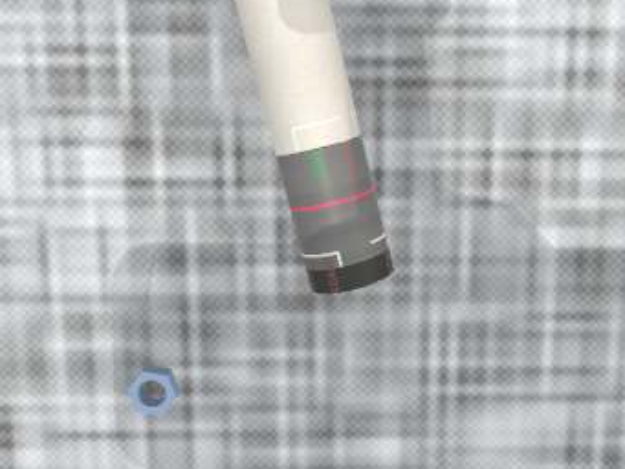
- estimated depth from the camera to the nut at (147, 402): 8.5 inches
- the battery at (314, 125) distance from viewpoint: 7.3 inches
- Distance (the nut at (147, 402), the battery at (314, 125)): 3.0 inches
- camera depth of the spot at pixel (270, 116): 7.5 inches
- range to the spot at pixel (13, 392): 8.6 inches
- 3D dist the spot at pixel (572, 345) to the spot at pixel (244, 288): 3.0 inches
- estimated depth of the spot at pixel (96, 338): 8.5 inches
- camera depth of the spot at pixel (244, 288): 8.4 inches
